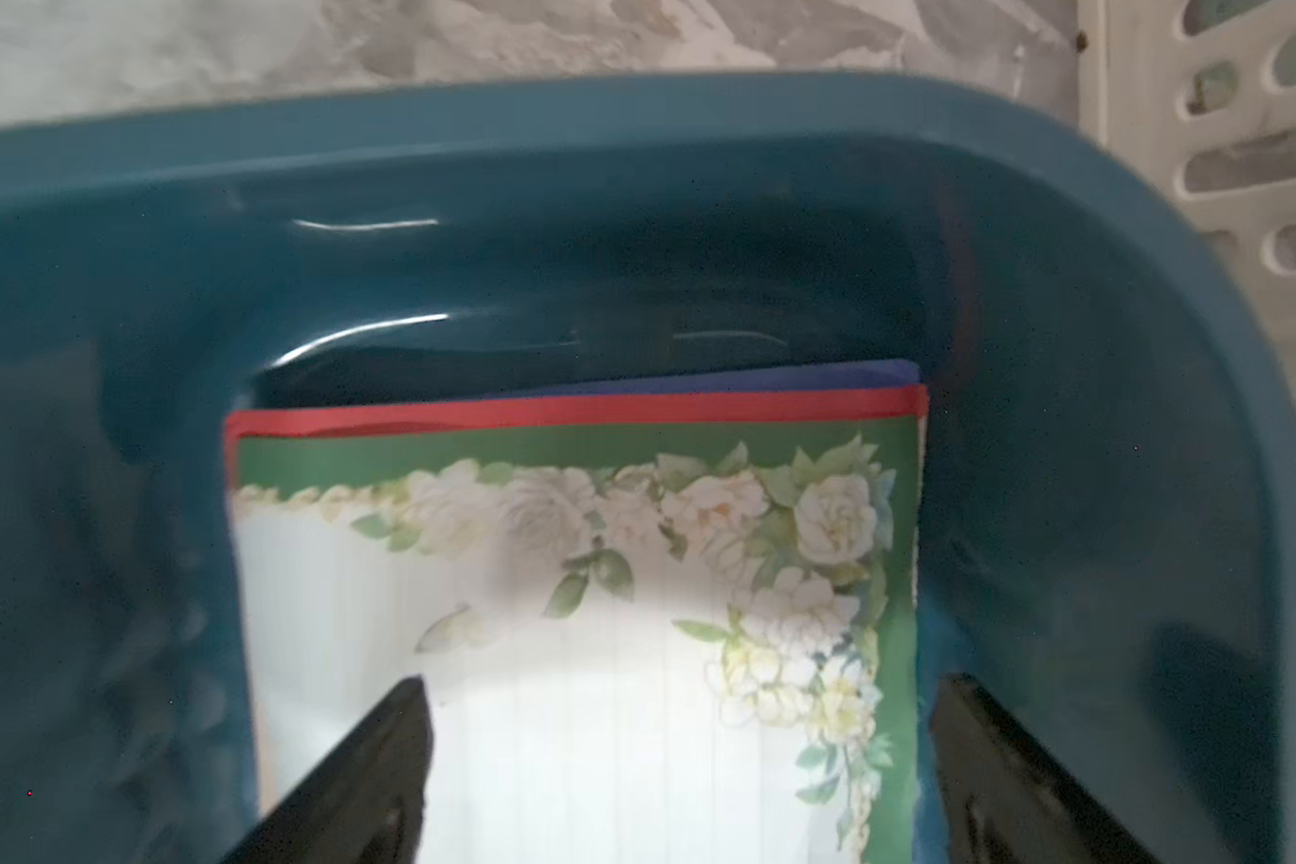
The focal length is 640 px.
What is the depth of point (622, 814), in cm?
11.5
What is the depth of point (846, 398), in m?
0.110
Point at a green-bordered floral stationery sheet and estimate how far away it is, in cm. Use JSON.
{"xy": [641, 595], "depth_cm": 11.1}
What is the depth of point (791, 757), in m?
0.115
